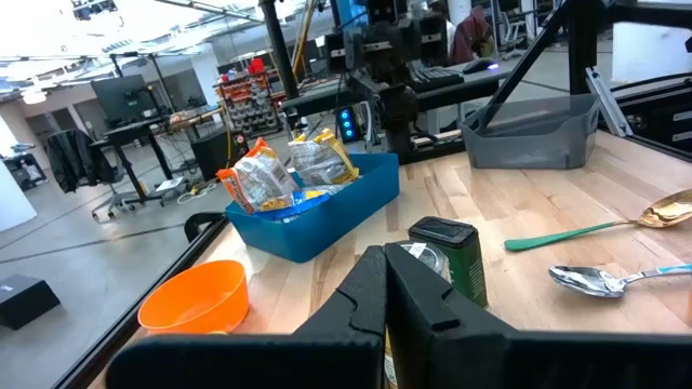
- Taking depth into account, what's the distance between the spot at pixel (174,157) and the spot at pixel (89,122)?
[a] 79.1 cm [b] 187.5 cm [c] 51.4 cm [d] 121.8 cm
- d
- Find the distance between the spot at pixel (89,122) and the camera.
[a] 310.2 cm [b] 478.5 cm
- b
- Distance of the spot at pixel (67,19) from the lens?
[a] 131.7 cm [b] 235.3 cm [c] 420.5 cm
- c
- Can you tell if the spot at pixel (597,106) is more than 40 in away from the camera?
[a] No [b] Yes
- a
